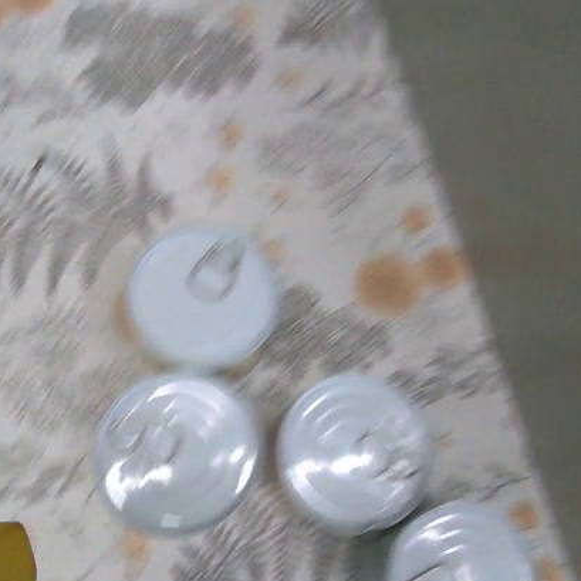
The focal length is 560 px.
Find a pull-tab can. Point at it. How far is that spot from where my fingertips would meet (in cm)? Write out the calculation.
Where the fingertips would meet: pixel (308, 544), depth ≈ 9.4 cm
Pull-tab can: pixel (202, 299), depth ≈ 27.1 cm
Ahead = object depth - fingertip depth = 27.1 - 9.4 = 17.7 cm
Right of the fingertips ≈ -4.8 cm
Down from the fingertips ≈ -5.5 cm
Straight-line distance = √(ahead² + right² + down²) = √(17.7² + (-4.8)² + (-5.5)²) = 19.1 cm
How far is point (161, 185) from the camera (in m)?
0.349
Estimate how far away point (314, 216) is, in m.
0.360
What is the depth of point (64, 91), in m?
0.355
